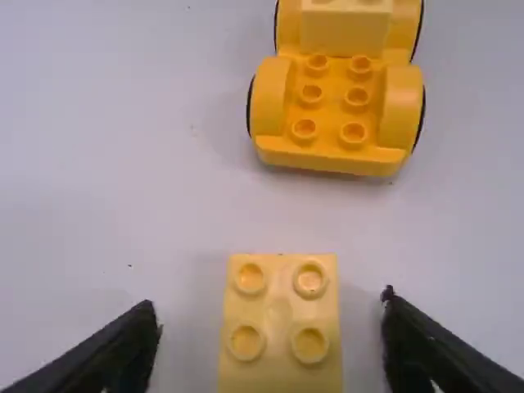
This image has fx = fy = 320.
Input: To point the jaws dead-on at the yellow curved block located at (337, 98), how much should they move horizontally and vertically in the end effector's frame? A rough figure will do. Spell it out.
Output: Right twenty-four millimetres and up fifty-five millimetres.
Input: Along the approach direction, how far is the yellow curved block located at (337, 98) past the fingertips? A rough figure will do. Spell it out.
Output: Forty-nine millimetres.
